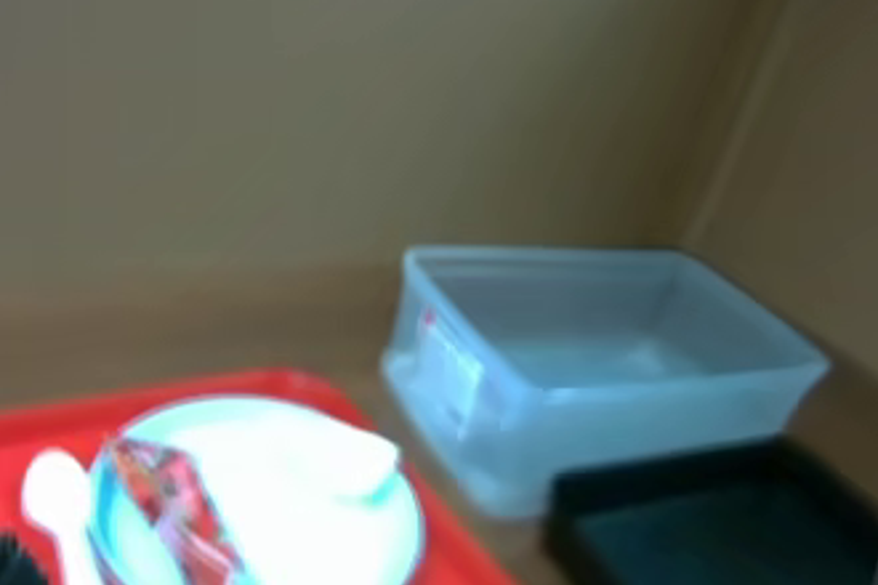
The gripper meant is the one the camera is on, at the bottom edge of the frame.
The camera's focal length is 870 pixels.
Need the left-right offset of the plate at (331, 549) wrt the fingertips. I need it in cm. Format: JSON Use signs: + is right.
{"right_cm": -7.3}
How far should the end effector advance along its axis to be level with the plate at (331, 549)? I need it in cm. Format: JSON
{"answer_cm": 30.0}
